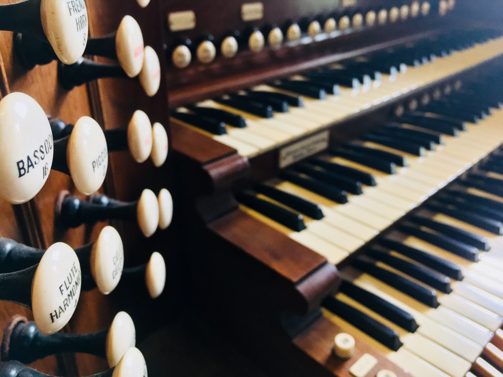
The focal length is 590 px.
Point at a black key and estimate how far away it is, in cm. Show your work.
Position in the image: (400, 283)
Opposite edges: (353, 261), (438, 303)
Size in the image = √((438 − 353)² + (303 − 261)²) = 95 px
True size ≈ 6.5 cm
Distance = focal length × true size / size in the image = 590 × 6.5 / 95 = 40.4 cm
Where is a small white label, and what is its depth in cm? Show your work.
Position in the image: (303, 149)
Opposite edges: (278, 162), (329, 135)
Size in the image = √((329 − 278)² + (162 − 135)²) = 58 px
True size ≈ 4.6 cm
Distance = focal length × true size / size in the image = 590 × 4.6 / 58 = 46.8 cm
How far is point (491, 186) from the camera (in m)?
0.545
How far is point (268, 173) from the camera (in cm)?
46.9
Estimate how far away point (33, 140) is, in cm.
23.4
